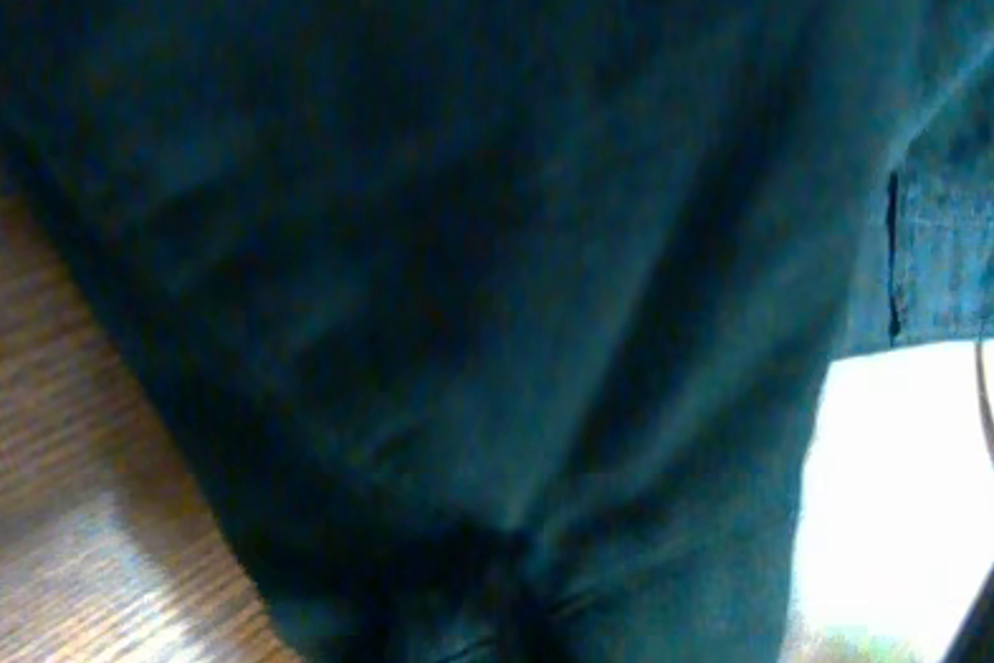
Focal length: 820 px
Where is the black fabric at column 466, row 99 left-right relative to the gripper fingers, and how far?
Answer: 0.1 centimetres right
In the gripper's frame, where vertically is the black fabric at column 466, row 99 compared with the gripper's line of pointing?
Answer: 4.3 centimetres up
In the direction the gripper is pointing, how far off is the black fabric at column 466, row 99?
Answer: about 5.0 centimetres
